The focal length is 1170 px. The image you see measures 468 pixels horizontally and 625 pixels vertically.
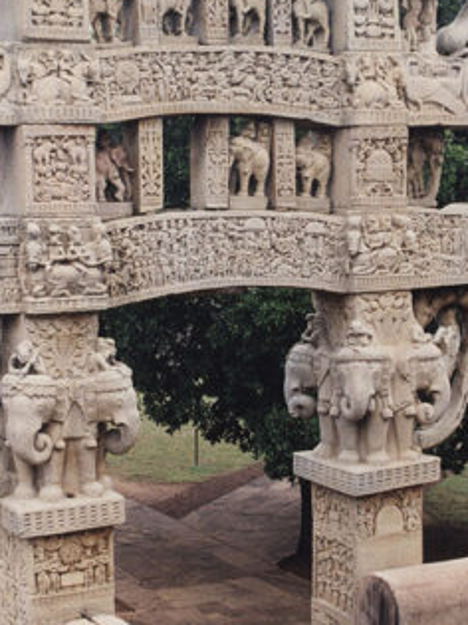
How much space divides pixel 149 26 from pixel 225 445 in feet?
52.1

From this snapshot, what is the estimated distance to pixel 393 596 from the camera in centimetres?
658

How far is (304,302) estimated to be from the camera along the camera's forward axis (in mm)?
12551

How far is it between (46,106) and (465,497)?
13.3 metres

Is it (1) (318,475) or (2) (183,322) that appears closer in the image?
(1) (318,475)

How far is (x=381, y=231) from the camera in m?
8.36

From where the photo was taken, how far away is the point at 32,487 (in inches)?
285

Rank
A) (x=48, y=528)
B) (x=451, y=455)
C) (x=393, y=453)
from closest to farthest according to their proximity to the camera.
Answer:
1. (x=48, y=528)
2. (x=393, y=453)
3. (x=451, y=455)

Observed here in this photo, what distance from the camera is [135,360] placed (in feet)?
46.9

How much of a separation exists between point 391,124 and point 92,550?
3.60 metres

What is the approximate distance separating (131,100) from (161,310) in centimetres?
651

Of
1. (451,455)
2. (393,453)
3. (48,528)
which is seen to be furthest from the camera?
(451,455)

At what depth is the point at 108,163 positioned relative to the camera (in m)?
7.64

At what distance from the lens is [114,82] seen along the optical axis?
24.3 feet

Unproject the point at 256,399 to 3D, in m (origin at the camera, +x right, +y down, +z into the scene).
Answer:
(0.26, 1.03, 13.94)

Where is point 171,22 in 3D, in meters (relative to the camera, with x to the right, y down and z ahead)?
(-0.42, -1.95, 7.79)

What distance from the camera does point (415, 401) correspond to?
8479 mm

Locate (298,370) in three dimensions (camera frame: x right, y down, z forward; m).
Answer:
(0.47, 0.42, 8.74)

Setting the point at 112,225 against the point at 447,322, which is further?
the point at 447,322

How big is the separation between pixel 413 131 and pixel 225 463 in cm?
1343

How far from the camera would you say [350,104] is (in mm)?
8236

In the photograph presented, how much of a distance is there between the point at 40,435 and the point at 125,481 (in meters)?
13.3

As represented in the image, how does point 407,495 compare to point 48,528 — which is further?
point 407,495
